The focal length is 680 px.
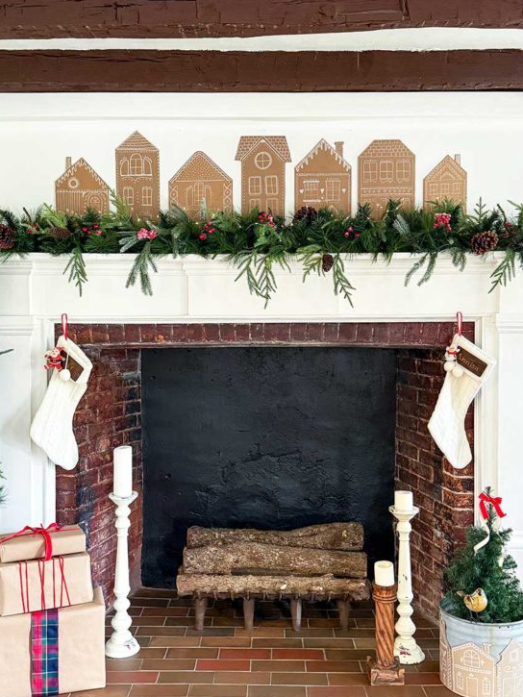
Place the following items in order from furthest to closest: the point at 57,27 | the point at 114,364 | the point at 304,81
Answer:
1. the point at 114,364
2. the point at 304,81
3. the point at 57,27

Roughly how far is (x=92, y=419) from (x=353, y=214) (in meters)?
1.52

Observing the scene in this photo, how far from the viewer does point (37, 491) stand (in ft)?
9.90

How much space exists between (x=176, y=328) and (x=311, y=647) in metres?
1.54

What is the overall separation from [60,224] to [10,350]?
0.61 m

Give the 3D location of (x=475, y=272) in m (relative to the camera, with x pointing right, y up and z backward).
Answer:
(0.92, 0.33, -2.97)

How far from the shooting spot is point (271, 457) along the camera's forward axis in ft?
11.7

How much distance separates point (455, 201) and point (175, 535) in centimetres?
217

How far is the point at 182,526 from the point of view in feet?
11.8

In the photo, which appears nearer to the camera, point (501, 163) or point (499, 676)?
point (499, 676)

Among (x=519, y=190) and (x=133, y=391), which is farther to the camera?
(x=133, y=391)

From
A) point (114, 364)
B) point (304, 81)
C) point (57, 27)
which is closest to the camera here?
point (57, 27)

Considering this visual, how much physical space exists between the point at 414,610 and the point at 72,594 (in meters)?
1.68

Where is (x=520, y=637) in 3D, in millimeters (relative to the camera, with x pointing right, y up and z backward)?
(987, -1104, -2574)

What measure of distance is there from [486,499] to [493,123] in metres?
1.63

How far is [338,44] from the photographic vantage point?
2.58 metres

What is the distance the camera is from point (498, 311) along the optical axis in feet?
9.75

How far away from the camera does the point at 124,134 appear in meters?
3.05

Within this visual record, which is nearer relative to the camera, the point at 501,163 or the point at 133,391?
the point at 501,163

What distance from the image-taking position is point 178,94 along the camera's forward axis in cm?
287

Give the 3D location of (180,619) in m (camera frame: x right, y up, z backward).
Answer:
(-0.39, -1.31, -3.25)

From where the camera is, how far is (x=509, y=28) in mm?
2244

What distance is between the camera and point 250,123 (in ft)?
10.0
